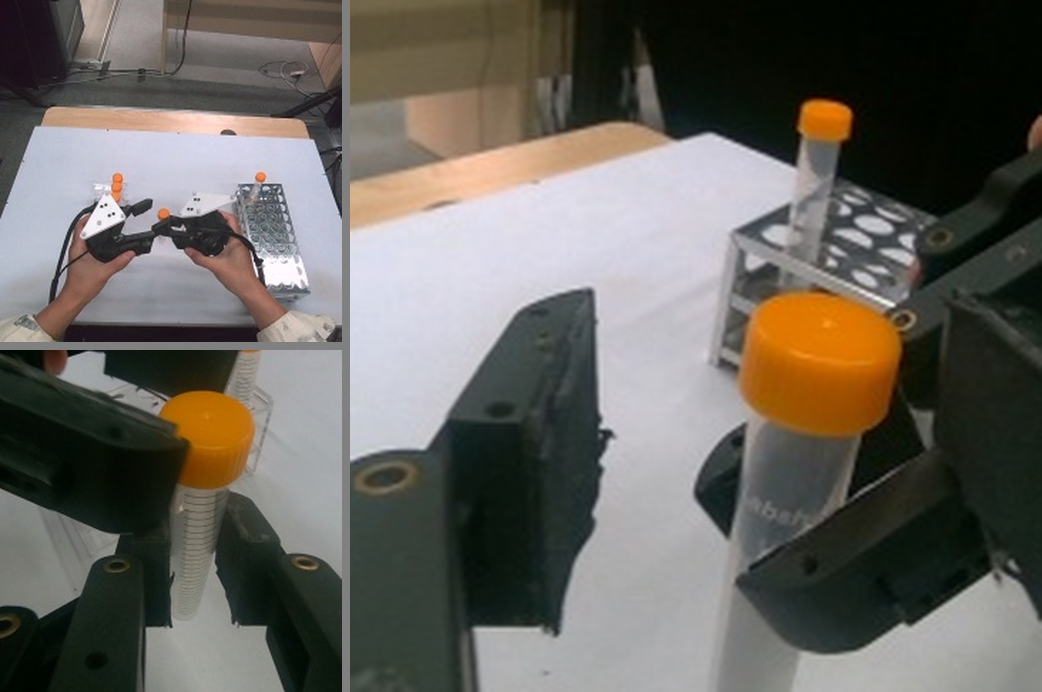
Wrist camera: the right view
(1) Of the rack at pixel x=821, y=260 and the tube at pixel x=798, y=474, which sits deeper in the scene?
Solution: The rack
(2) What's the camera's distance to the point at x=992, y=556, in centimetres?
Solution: 11.4 cm
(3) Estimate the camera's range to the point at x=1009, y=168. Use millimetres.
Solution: 150 mm
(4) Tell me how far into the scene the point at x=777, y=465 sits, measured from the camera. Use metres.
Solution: 0.105 m
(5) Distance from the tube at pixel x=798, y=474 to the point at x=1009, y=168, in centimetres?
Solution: 8.6 cm
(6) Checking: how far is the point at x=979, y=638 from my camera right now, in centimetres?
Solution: 25.5 cm
